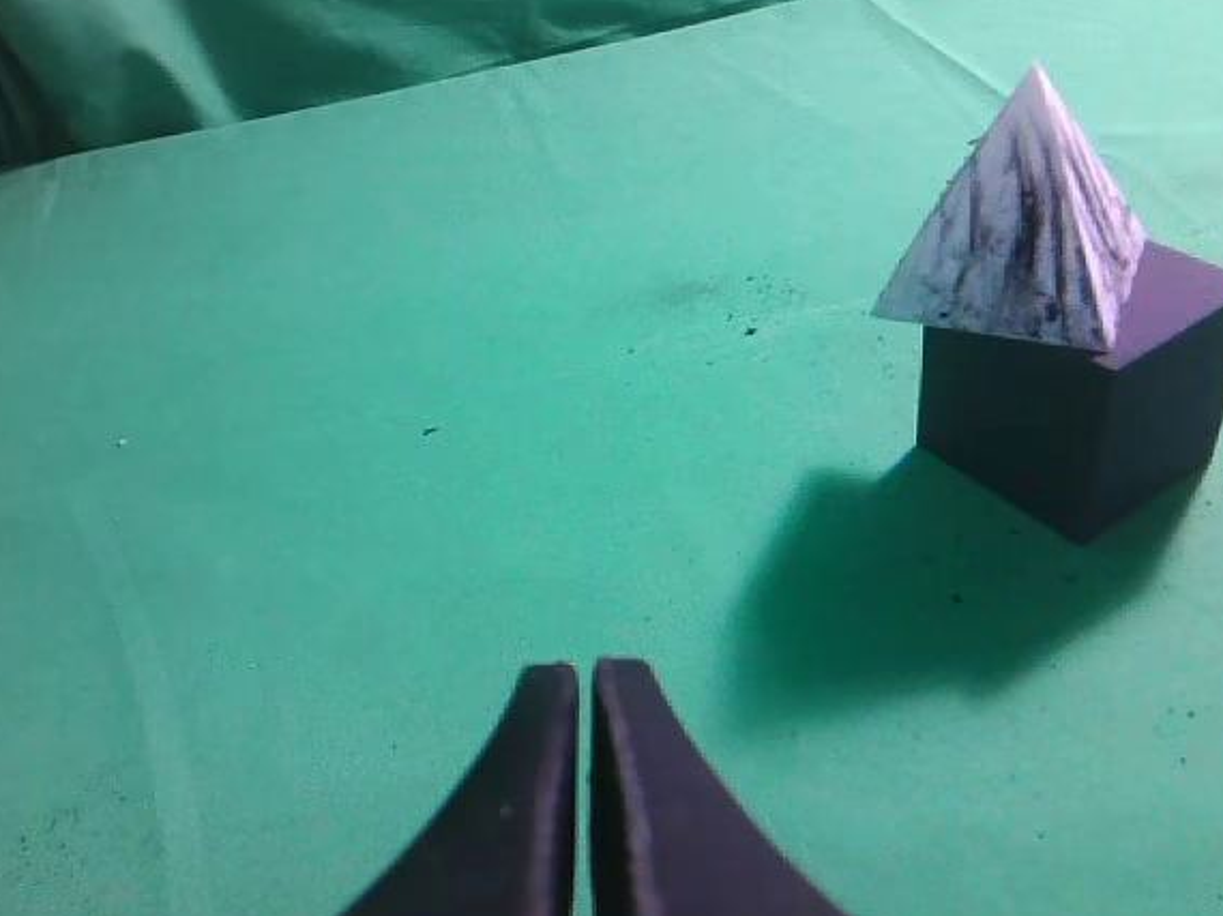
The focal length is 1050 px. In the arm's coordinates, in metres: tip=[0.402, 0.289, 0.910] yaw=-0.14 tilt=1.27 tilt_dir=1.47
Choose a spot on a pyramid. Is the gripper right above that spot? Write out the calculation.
Pyramid: at (1020, 224)
Spot straight below the gripper: below the image
Gap right in the image: about 0.111 m
Gap up in the image: about 0.184 m
Image right, in the arm's axes = (cos(yaw), sin(yaw)) = (cos(-0.14), sin(-0.14)) = (0.990, -0.140)
Image up, in the arm's axes = (-sin(yaw), cos(yaw)) = (0.140, 0.990)
Move = gap right * image right + gap up * image up = 0.111 * (0.990, -0.140) + 0.184 * (0.140, 0.990) = (0.136, 0.167) m
Target = tip + move = (0.402, 0.289) + (0.136, 0.167) = (0.538, 0.456) m
Length of the move = sqrt(0.136^2 + 0.167^2) = 0.215 m
Lined up (within 0.02 m)? 0.215 >= 0.02, so no
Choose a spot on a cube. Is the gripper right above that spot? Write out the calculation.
Cube: at (1084, 404)
Spot straight below the gripper: below the image
Gap right in the image: about 0.121 m
Gap up in the image: about 0.151 m
Image right, in the arm's axes = (cos(yaw), sin(yaw)) = (cos(-0.14), sin(-0.14)) = (0.990, -0.140)
Image up, in the arm's axes = (-sin(yaw), cos(yaw)) = (0.140, 0.990)
Move = gap right * image right + gap up * image up = 0.121 * (0.990, -0.140) + 0.151 * (0.140, 0.990) = (0.141, 0.133) m
Target = tip + move = (0.402, 0.289) + (0.141, 0.133) = (0.543, 0.422) m
Length of the move = sqrt(0.141^2 + 0.133^2) = 0.194 m
Lined up (within 0.02 m)? 0.194 >= 0.02, so no
